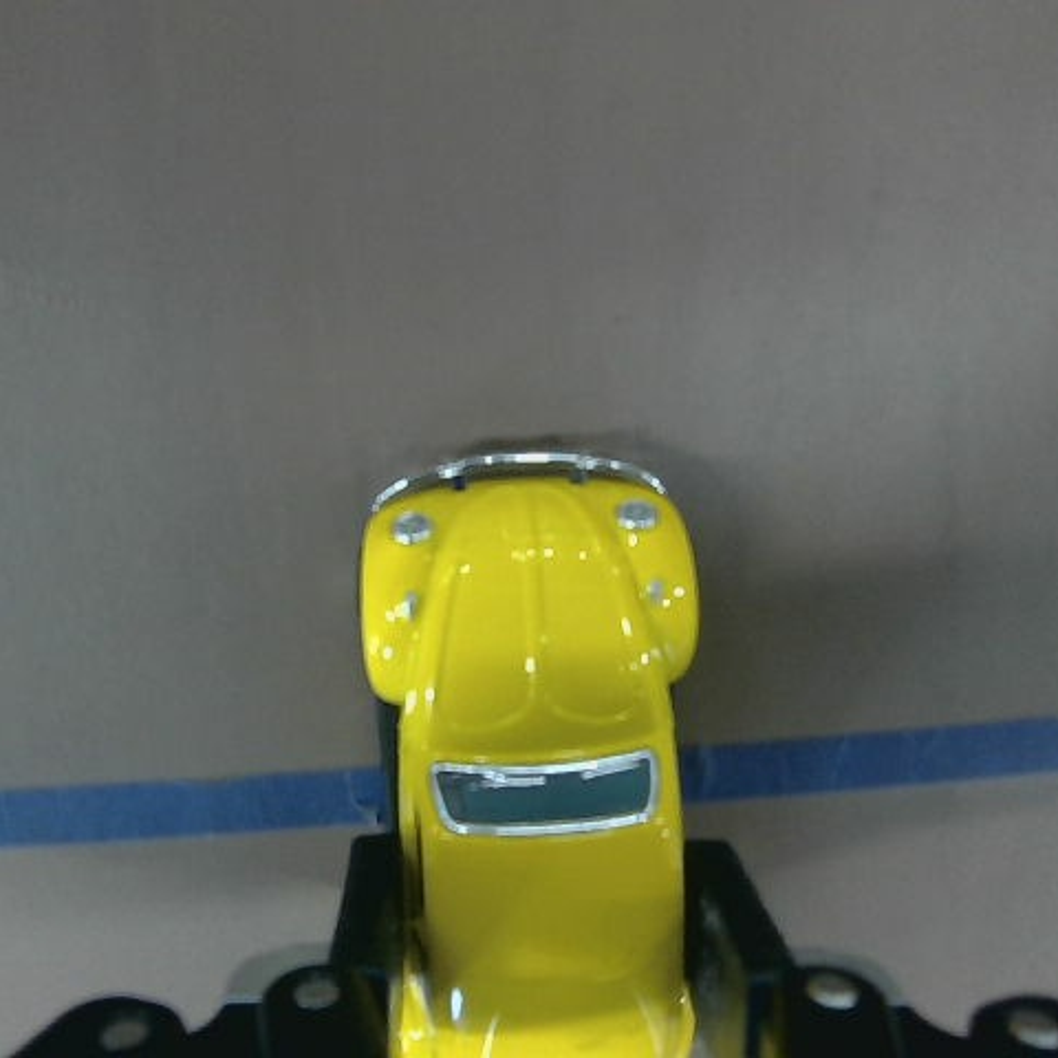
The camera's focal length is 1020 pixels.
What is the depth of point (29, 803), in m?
0.161
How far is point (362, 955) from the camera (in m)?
0.118
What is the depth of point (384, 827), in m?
0.164
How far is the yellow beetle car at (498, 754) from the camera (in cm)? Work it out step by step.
Actual size ≈ 3.7 cm
Opposite edges: (395, 754), (675, 754)
Size in the image = 675 − 395 = 280 px
Distance from the camera = focal length × actual size ÷ size in the image = 1020 × 3.7 ÷ 280 = 13.5 cm
